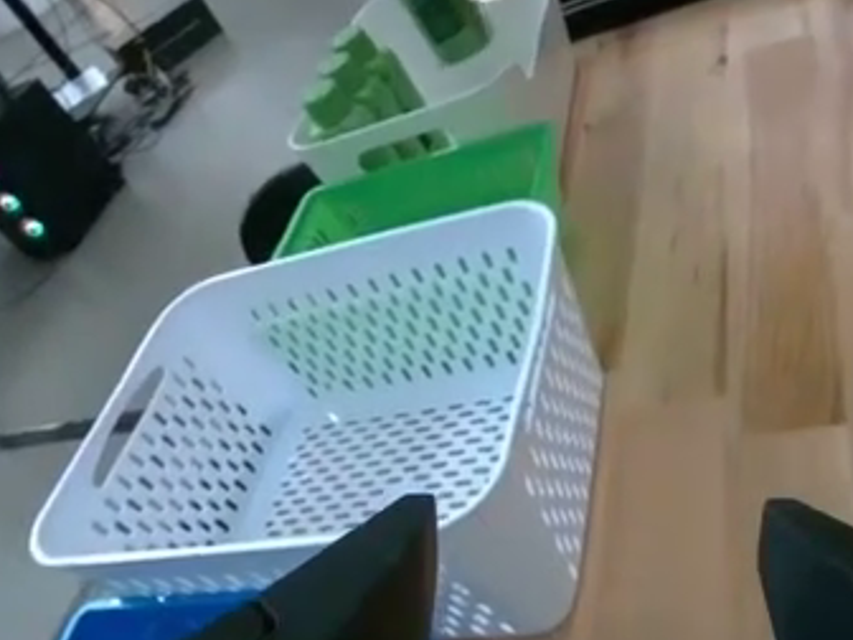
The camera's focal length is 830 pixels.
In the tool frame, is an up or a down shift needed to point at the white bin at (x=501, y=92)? Up.
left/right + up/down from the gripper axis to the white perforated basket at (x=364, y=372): 9.1 cm left; 6.4 cm down.
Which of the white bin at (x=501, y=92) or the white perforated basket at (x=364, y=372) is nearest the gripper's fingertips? The white perforated basket.
